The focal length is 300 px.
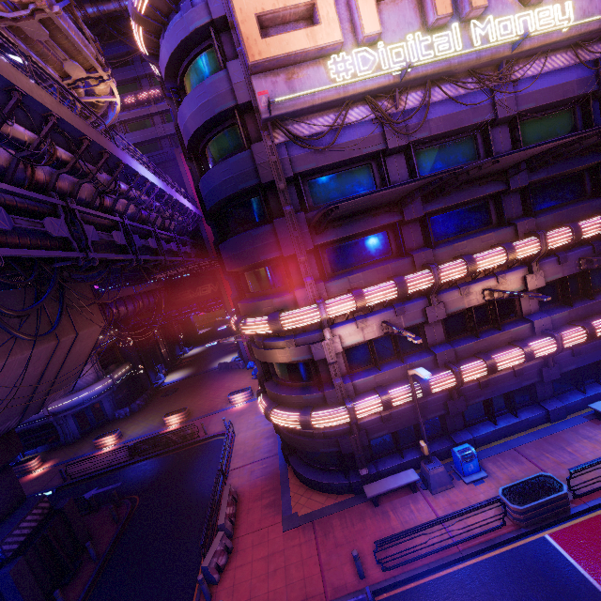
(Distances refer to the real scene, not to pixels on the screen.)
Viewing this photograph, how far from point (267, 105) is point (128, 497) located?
23.6m

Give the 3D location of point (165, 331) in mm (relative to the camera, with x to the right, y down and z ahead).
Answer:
(-23038, 5378, 51375)

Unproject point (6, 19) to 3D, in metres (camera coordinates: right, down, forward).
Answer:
(-11.81, -11.28, 12.05)

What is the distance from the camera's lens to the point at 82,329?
54.1 feet

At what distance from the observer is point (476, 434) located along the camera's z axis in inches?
584

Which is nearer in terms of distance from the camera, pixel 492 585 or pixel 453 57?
pixel 492 585

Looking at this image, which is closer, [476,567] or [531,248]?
[476,567]

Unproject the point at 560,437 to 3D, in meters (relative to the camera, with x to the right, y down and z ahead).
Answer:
(12.18, 6.41, 14.10)

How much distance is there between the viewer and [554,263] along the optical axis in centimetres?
1405

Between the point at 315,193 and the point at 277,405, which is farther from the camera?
the point at 277,405

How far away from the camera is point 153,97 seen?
128 feet

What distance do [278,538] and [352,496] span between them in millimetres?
3776

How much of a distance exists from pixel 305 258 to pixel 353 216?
2643 mm

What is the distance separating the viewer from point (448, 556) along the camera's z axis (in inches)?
418

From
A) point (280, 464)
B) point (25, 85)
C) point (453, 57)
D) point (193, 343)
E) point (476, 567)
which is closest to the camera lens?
point (25, 85)

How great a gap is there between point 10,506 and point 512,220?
26.7m

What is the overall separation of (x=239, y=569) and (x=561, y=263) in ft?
63.9

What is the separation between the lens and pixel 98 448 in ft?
88.4

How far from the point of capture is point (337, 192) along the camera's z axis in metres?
13.2

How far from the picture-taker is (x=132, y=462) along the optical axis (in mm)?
23031

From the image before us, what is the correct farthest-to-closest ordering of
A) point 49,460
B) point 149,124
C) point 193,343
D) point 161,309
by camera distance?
point 193,343, point 149,124, point 161,309, point 49,460

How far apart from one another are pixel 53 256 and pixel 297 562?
14968 millimetres

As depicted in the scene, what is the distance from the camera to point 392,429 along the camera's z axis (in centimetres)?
1421
